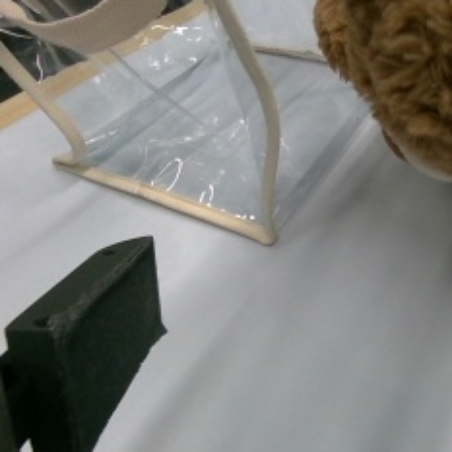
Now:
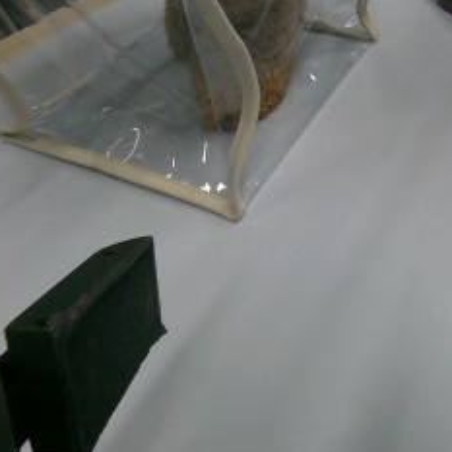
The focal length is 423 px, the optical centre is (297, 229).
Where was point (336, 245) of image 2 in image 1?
[361, 271]
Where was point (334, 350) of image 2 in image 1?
[359, 368]
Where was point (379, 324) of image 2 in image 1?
[401, 346]
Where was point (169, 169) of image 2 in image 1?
[208, 198]
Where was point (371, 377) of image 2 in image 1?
[394, 394]
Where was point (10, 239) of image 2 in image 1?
[66, 258]
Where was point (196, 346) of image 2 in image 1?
[233, 360]
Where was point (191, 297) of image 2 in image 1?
[228, 316]
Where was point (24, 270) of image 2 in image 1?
hidden
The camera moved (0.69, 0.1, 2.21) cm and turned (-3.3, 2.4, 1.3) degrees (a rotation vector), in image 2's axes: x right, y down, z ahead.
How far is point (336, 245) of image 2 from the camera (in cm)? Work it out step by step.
In image 1: (361, 271)
Lens distortion: small
Corrected for the turn = (361, 271) rotated by (3.3, -2.4, -1.3) degrees = (343, 245)
Shift in x = 343 - 336 = 7 px, too small to triangulate
Estimated depth ≈ 24.1 cm
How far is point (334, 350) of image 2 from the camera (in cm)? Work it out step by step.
In image 1: (359, 368)
Lens distortion: small
Corrected for the turn = (359, 368) rotated by (3.3, -2.4, -1.3) degrees = (343, 340)
Shift in y = 340 - 350 = -10 px
Pixels from centre = 340 - 229 = 111 px
Depth = (focal length · move down - pixels from centre · move ahead) / shift = (423 · 0.1 - 111 · 2.21) / (-10) = (42.3 - 245.31) / (-10) = -203.01 / (-10) = 20.3 cm
